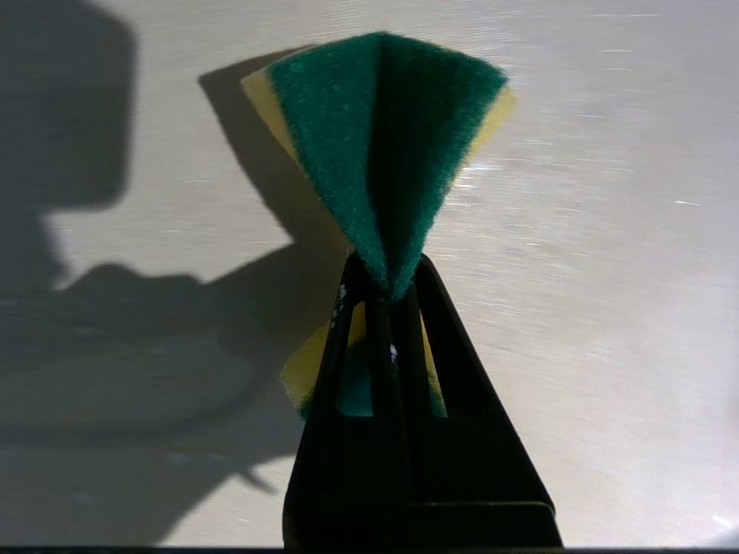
Q: Could you work out the distance between the point at (576, 358) and the point at (618, 168)? Use inches. Use a full sentence.
A: The segment joining the point at (576, 358) and the point at (618, 168) has a length of 2.6 inches.
Q: Measure how far the point at (583, 284) and the point at (544, 202) are from each other. Use inches. Use a full sentence.
A: Measured point to point, the point at (583, 284) and the point at (544, 202) are 1.3 inches apart.
Q: The point at (600, 159) and the point at (484, 208): distance? Use inches. Use a full sentence.
A: The distance from the point at (600, 159) to the point at (484, 208) is 1.7 inches.
Q: Tell me the distance from the camera to the point at (557, 274). Use inches. Use a full sentence.
A: The distance between the lens and the point at (557, 274) is 6.8 inches.
Q: Give me the range from the camera to the point at (618, 168). Use inches. Use a full sentence.
A: From where the picture was taken, the point at (618, 168) is about 6.7 inches away.
Q: please estimate depth for the point at (544, 202)
Use inches. Use a full sentence.
A: Relative to the camera, the point at (544, 202) sits at a depth of 6.5 inches.
